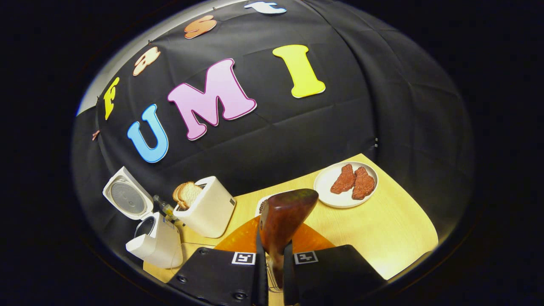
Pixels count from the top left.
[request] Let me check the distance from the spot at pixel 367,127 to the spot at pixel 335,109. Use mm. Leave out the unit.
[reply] 235
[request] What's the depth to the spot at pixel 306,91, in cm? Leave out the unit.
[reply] 50.1
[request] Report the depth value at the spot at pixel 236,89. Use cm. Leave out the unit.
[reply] 47.7
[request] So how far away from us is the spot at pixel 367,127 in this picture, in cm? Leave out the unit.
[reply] 58.5
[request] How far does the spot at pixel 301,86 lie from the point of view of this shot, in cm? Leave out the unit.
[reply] 49.2
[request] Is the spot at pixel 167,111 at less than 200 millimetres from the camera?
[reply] no
